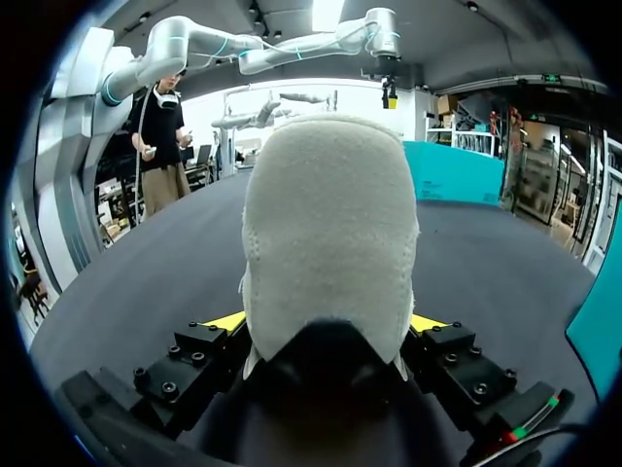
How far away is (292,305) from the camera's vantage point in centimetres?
6.4

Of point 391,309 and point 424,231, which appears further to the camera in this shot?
point 424,231

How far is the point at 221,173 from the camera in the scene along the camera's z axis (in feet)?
6.921

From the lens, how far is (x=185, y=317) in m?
0.130

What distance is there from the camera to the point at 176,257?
0.701ft

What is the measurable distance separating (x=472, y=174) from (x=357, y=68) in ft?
16.447

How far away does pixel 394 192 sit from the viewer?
6.3 cm

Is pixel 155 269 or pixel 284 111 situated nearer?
pixel 155 269

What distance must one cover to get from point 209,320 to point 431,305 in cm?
17.9

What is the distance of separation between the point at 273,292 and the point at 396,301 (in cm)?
4.1

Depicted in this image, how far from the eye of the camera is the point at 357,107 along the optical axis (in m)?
4.062

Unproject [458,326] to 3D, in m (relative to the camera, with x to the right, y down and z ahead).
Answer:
(0.060, 0.039, 0.072)

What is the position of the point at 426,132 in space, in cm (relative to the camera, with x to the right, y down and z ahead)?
(246.2, -262.6, 411.3)

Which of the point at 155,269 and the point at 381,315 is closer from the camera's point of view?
the point at 381,315

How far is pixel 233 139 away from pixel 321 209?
234.8 centimetres

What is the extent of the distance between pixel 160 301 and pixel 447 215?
45.3 centimetres

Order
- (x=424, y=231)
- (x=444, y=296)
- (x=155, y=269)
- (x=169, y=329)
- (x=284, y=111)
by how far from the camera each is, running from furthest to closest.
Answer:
(x=284, y=111) → (x=424, y=231) → (x=155, y=269) → (x=444, y=296) → (x=169, y=329)

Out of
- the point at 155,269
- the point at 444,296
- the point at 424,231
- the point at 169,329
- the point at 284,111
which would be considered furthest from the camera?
the point at 284,111

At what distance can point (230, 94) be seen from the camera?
162.8cm

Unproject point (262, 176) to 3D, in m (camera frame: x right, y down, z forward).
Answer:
(-0.021, -0.020, 0.062)

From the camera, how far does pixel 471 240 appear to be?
0.248 meters

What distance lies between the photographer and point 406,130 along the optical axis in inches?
167.83
